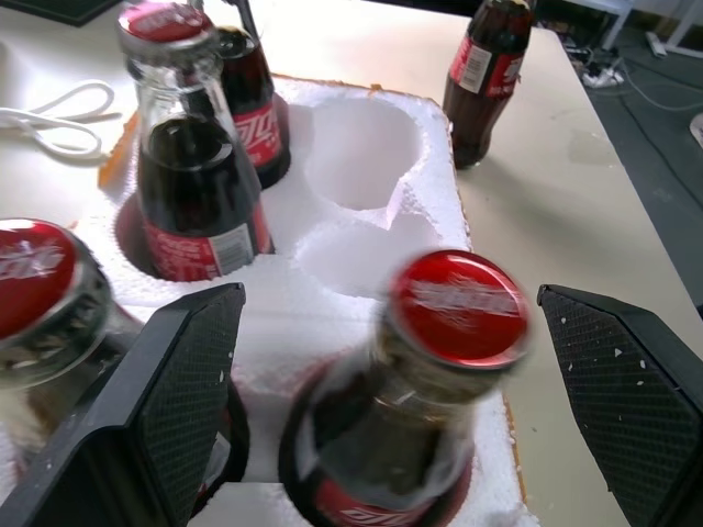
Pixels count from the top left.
Of the two, the spot at pixel column 133, row 44 and the spot at pixel column 114, row 342, which one is farther back?
Out of the spot at pixel column 133, row 44 and the spot at pixel column 114, row 342, the one further from the camera is the spot at pixel column 133, row 44.
Estimate how far the spot at pixel column 453, row 115 lies from the spot at pixel column 133, row 44 in the physical scene. I need it in centimetres.
A straight line from the spot at pixel column 133, row 44 to the spot at pixel column 453, row 115 would be 28.1 cm long.
How much more depth does the spot at pixel column 453, row 115 have than the spot at pixel column 494, row 301, in centimetres?
The distance from the camera to the spot at pixel column 453, row 115 minus the distance to the spot at pixel column 494, row 301 comes out to 26.4 cm.
